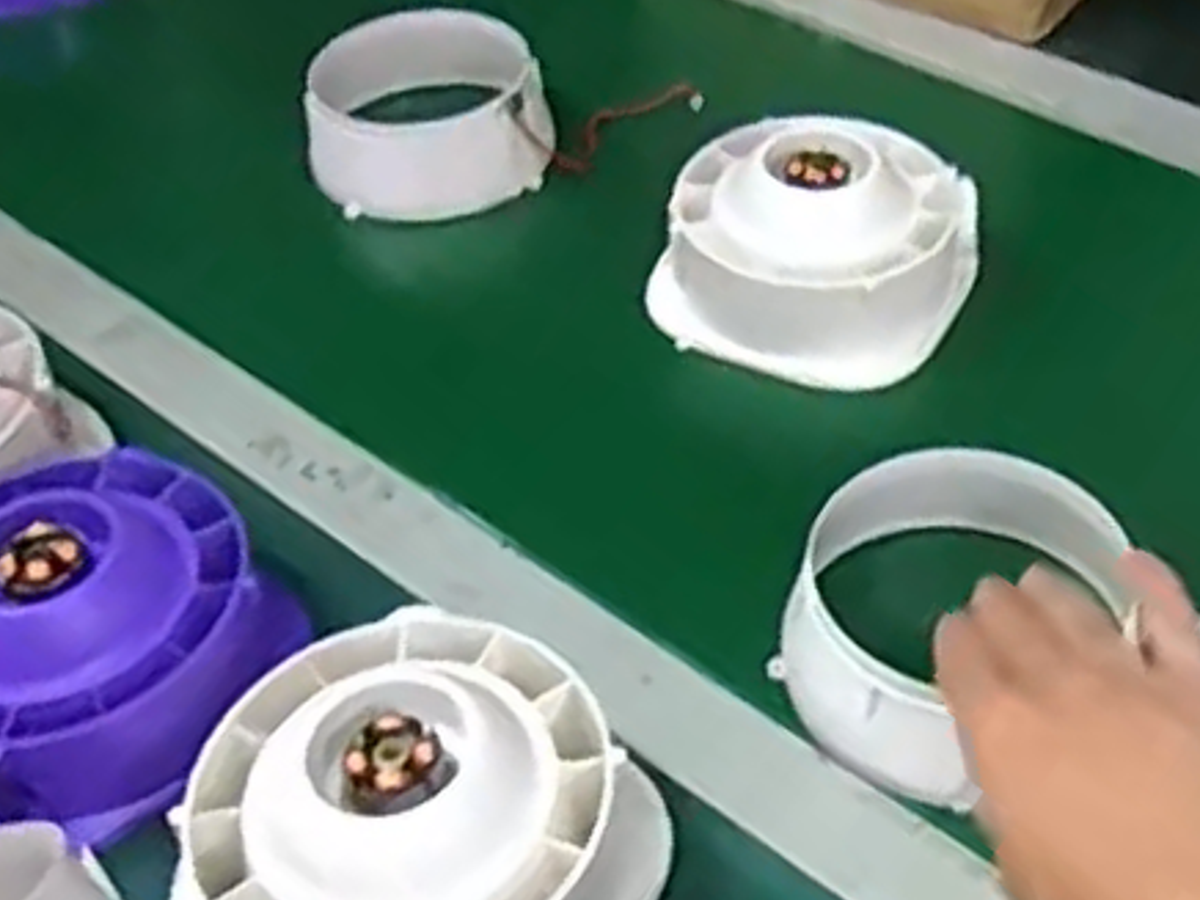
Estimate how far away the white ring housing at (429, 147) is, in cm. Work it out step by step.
Edge pixels: (304, 115), (553, 116)
True size ≈ 13.0 cm
Apparent size = √((553 − 304)² + (116 − 115)²) = 249 px
Focal length ≈ 1540 px
Distance = focal length × true size / apparent size = 1540 × 13.0 / 249 = 80.4 cm
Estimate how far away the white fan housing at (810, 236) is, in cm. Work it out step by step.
Edge pixels: (650, 271), (979, 271)
True size ≈ 15.0 cm
Apparent size = 979 − 650 = 329 px
Distance = focal length × true size / apparent size = 1540 × 15.0 / 329 = 70.2 cm
